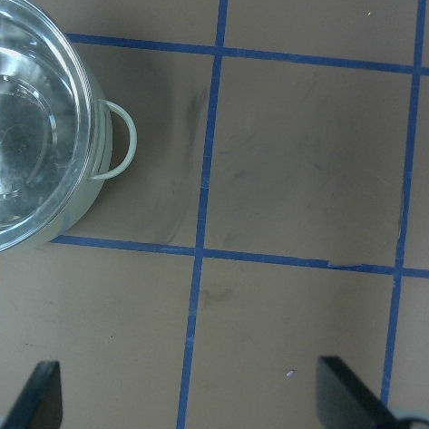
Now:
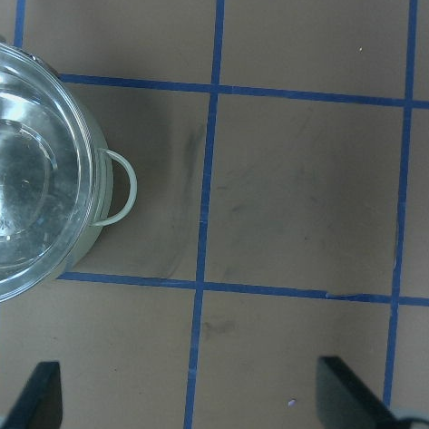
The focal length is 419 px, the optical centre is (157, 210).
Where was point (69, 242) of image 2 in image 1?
[66, 194]
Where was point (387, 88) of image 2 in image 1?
[396, 54]
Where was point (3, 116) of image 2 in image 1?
[1, 72]
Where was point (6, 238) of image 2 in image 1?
[3, 196]
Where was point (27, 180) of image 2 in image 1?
[25, 139]
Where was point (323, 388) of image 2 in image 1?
on the gripper
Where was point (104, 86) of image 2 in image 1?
[106, 46]
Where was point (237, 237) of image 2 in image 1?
[238, 203]
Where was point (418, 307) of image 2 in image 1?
[422, 279]
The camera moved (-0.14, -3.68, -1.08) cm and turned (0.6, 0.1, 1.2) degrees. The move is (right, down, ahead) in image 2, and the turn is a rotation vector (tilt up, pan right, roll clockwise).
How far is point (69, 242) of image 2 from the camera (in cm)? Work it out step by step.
Match in image 1: (66, 194)
Lens distortion: small
Corrected for the turn = (66, 194) rotated by (-0.6, -0.1, -1.2) degrees = (65, 200)
Disparity in y = 200 − 242 = -42 px
Pixels from centre = 200 − 210 = -10 px
Depth = (focal length × move down − pixels from centre × move ahead) ÷ disparity = (419 × (-3.68) − (-10) × (-1.08)) ÷ (-42) = (-1541.92 − 10.8) ÷ (-42) = -1552.72 ÷ (-42) = 37.0 cm
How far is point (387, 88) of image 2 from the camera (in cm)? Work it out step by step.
Match in image 1: (396, 54)
Lens distortion: small
Corrected for the turn = (396, 54) rotated by (-0.6, -0.1, -1.2) degrees = (391, 54)
Disparity in y = 54 − 88 = -34 px
Pixels from centre = 54 − 210 = -156 px
Depth = (focal length × move down − pixels from centre × move ahead) ÷ disparity = (419 × (-3.68) − (-156) × (-1.08)) ÷ (-34) = (-1541.92 − 168.48) ÷ (-34) = -1710.4 ÷ (-34) = 50.3 cm
